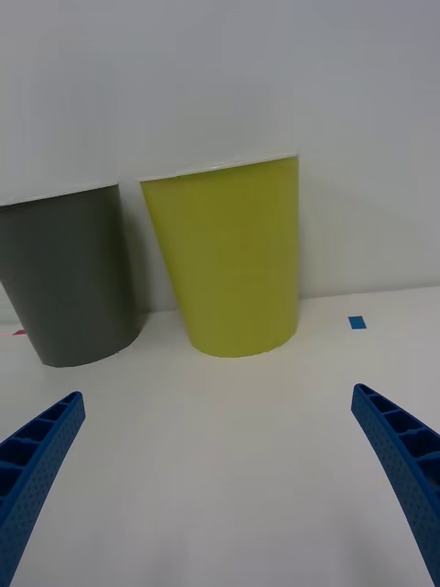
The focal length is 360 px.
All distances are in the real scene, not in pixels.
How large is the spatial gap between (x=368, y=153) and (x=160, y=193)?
310 millimetres

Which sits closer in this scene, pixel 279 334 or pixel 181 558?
pixel 181 558

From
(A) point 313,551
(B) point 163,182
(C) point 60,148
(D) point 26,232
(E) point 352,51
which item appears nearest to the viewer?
(A) point 313,551

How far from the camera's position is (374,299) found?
0.552m

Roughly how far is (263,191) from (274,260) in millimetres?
82

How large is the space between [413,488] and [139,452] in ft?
0.908

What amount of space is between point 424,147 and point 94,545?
22.93 inches

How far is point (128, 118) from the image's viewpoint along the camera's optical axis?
52.4 centimetres

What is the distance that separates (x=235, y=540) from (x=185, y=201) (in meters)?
0.300

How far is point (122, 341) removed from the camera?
0.526 meters

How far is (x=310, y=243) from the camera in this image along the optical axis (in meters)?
0.566

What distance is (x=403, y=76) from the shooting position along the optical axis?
46.0cm

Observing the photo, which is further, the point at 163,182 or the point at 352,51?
the point at 352,51

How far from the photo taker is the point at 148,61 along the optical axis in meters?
0.491

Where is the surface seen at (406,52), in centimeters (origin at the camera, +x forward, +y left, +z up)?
(45.0, -23.7, 30.5)

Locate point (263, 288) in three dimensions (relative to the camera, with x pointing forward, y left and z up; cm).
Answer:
(42.2, -5.2, 0.7)

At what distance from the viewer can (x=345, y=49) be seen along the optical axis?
0.456 m

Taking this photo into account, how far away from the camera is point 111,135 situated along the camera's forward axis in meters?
0.538

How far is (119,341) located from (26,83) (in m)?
0.407

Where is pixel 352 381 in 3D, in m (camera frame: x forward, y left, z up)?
(0.375, -0.140, -0.091)

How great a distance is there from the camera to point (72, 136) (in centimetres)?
54.6

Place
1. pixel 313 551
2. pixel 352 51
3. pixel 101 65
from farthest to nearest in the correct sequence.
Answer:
pixel 101 65, pixel 352 51, pixel 313 551
